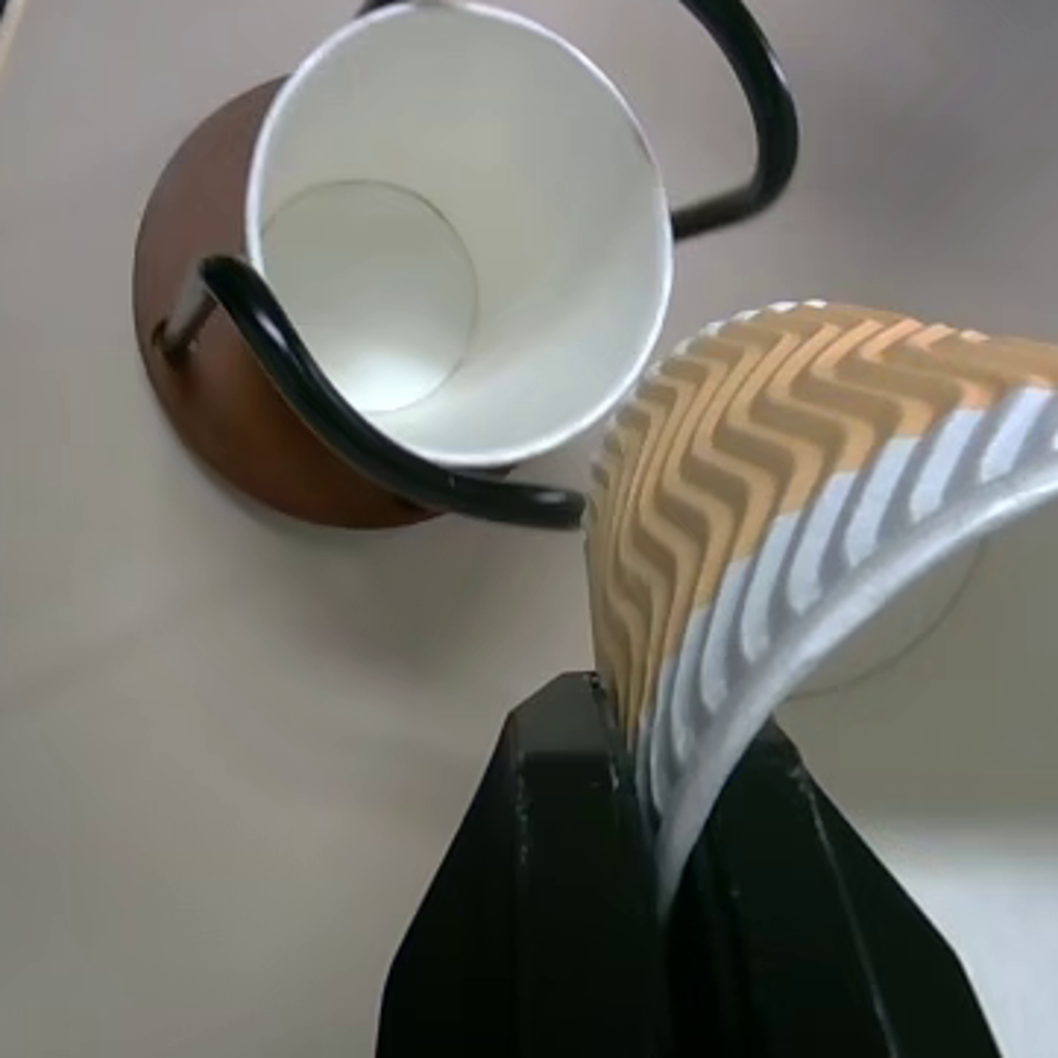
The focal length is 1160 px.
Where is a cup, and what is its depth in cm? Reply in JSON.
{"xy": [446, 285], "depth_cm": 29.5}
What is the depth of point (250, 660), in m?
0.289
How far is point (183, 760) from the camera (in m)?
0.285
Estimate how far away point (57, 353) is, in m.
0.268
